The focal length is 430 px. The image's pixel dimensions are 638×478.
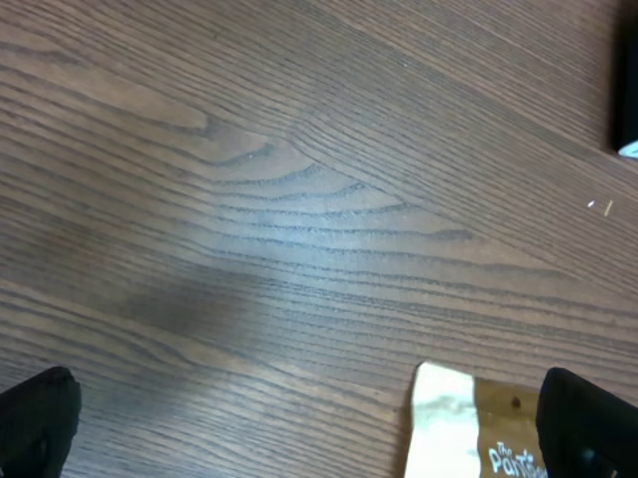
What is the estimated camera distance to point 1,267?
0.22 meters

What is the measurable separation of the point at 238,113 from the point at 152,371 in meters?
0.16

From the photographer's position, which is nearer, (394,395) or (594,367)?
(394,395)

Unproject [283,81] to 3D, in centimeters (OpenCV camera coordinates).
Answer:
(-2.2, -9.6, 26.2)

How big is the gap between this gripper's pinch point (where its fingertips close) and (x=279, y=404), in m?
0.18

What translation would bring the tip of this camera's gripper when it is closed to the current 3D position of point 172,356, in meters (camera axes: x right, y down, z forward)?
(-0.079, 0.033, 0.147)

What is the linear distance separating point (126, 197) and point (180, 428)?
13.5 cm

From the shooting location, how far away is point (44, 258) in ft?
0.73

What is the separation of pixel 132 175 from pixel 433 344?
216mm

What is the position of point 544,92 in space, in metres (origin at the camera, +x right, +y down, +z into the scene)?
(0.164, -0.107, 0.319)

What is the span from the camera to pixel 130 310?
23.6 centimetres

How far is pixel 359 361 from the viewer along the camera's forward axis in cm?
27.5

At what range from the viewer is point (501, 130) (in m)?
0.31

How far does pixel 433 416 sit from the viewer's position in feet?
0.91

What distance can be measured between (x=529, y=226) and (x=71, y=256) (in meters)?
0.30

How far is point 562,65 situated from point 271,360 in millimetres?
298

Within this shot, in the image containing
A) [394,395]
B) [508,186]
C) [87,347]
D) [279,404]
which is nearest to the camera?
[87,347]

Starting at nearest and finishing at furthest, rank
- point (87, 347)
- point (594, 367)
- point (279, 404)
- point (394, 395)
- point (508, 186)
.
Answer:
1. point (87, 347)
2. point (279, 404)
3. point (394, 395)
4. point (508, 186)
5. point (594, 367)

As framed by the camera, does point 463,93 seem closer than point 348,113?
No

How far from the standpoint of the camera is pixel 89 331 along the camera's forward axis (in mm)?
229

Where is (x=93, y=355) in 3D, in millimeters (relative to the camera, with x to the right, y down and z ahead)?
(-123, 64, 230)

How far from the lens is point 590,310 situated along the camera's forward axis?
0.33m

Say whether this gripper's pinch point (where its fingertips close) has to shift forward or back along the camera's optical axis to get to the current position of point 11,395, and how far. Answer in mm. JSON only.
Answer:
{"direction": "back", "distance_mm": 21}

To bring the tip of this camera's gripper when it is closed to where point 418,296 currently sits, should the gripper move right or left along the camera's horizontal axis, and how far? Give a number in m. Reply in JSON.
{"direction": "right", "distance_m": 0.069}

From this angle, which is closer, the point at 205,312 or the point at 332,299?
the point at 205,312

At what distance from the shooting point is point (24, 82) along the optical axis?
221mm

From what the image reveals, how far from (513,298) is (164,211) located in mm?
242
